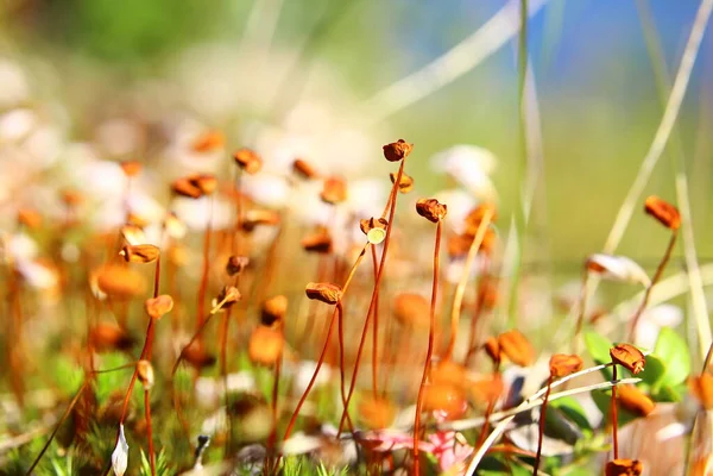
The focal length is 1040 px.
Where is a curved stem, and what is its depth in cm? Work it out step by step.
Position in the image: (204, 269)
Opposite edges: (199, 327), (210, 196)
Size in pixels = sqrt((210 - 199)^2 + (327 - 196)^2) = 131 px
Physical size: about 2.0 cm
Depth = focal length * physical size / size in pixels = 1040 * 2.0 / 131 = 15.9 cm
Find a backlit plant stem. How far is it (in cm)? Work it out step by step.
Position in the image: (376, 288)
Opposite edges: (340, 433), (404, 160)
Size in pixels = sqrt((404 - 340)^2 + (433 - 160)^2) = 280 px
Physical size: about 3.8 cm
Depth = focal length * physical size / size in pixels = 1040 * 3.8 / 280 = 14.1 cm
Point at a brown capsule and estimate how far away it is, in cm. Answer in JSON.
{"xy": [120, 281], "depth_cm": 14.8}
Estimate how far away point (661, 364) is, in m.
0.145
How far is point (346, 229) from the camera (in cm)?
18.8
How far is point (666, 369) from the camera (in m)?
0.146
